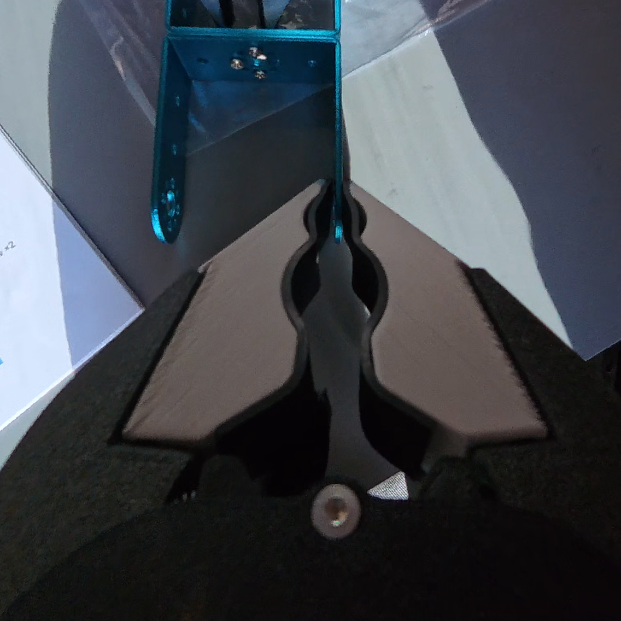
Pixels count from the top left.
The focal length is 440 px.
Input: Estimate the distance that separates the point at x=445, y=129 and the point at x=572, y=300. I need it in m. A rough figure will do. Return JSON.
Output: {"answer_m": 0.08}
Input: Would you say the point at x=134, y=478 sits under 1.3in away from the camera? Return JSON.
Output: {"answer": false}
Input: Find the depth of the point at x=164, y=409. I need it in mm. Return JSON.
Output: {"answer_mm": 73}
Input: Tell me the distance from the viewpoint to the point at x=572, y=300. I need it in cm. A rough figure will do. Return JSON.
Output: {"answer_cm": 15}
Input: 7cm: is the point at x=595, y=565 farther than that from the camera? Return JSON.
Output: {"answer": false}
